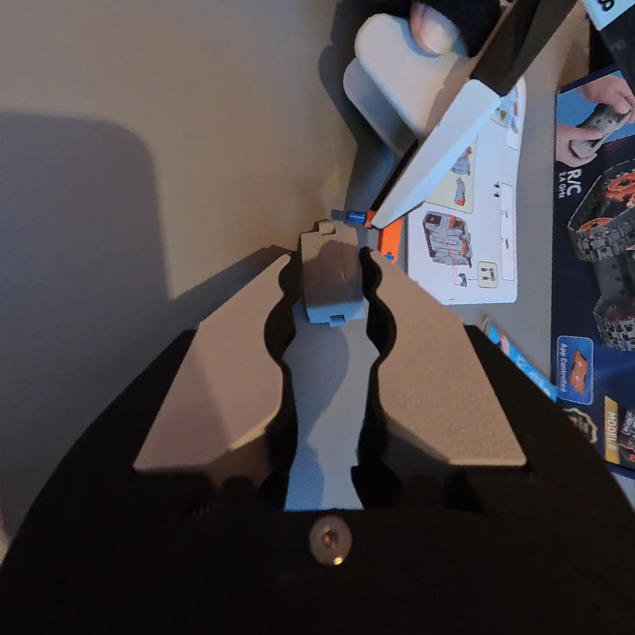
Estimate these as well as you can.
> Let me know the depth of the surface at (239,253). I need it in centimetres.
The surface at (239,253) has a depth from the camera of 14.1 centimetres.
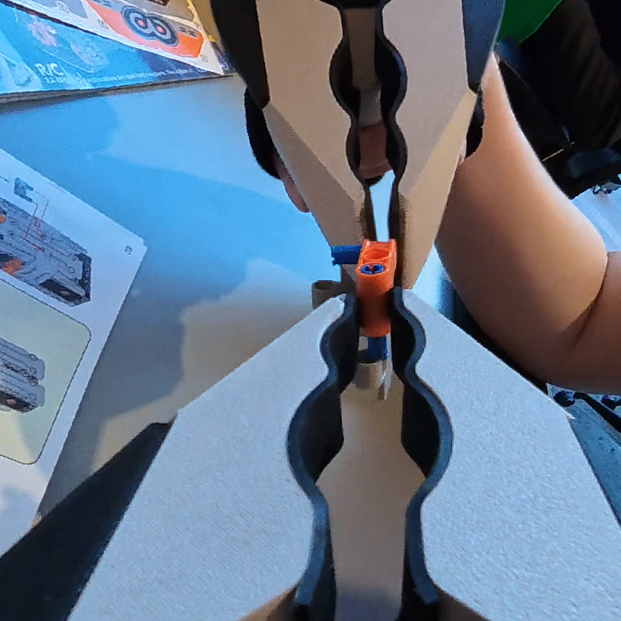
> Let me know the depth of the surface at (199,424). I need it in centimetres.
The surface at (199,424) has a depth from the camera of 9.7 centimetres.
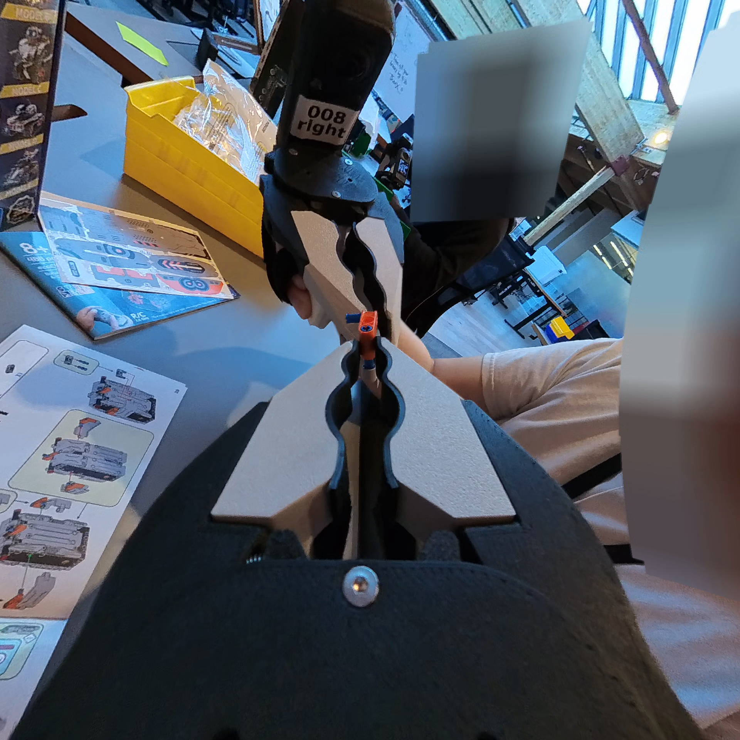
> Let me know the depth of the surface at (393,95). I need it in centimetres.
The surface at (393,95) has a depth from the camera of 307.2 centimetres.
